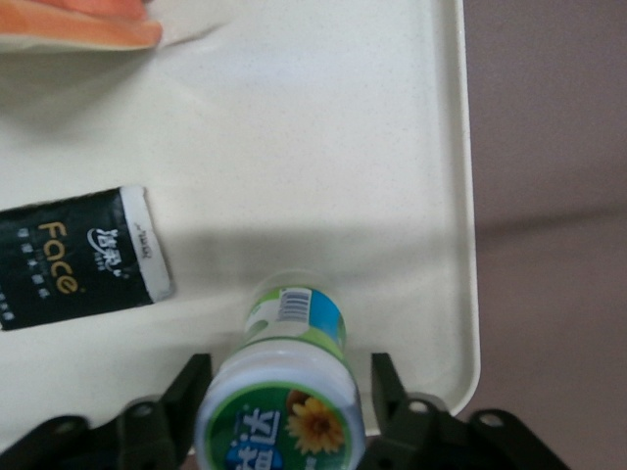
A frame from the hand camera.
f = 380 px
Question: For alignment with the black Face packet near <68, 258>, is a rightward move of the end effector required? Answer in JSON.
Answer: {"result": false}

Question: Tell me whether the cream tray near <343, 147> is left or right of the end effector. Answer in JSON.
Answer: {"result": "right"}

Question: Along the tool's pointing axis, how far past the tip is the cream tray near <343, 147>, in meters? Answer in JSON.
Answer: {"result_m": 0.036}

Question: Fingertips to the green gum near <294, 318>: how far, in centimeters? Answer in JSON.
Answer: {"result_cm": 2.1}

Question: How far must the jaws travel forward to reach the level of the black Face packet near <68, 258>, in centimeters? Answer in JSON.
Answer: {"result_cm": 1.0}

